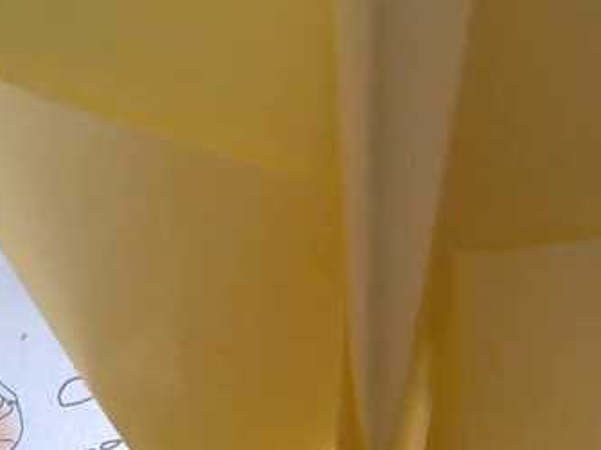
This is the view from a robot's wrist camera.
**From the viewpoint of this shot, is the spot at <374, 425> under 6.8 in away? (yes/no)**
Yes

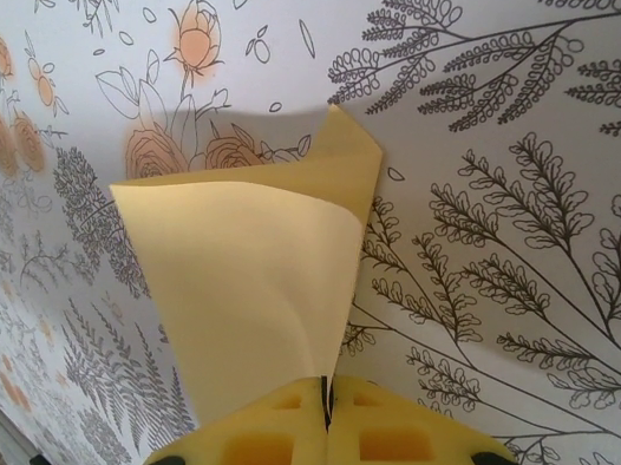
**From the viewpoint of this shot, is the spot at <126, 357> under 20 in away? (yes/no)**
Yes

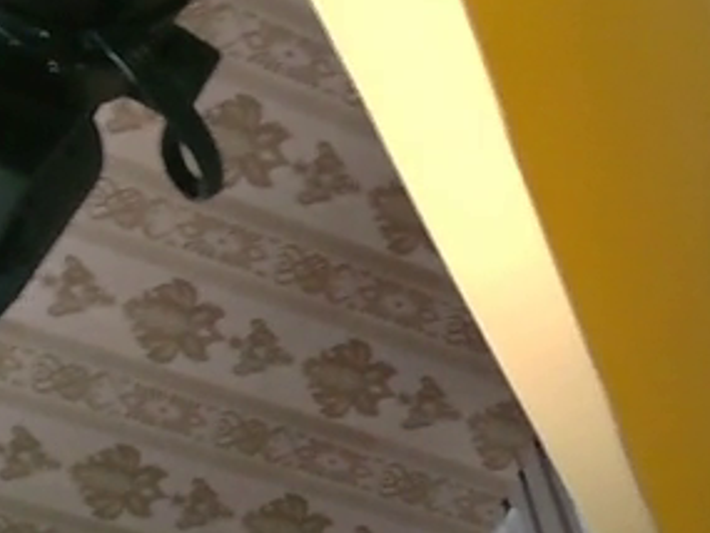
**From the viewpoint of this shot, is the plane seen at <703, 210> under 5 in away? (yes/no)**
Yes

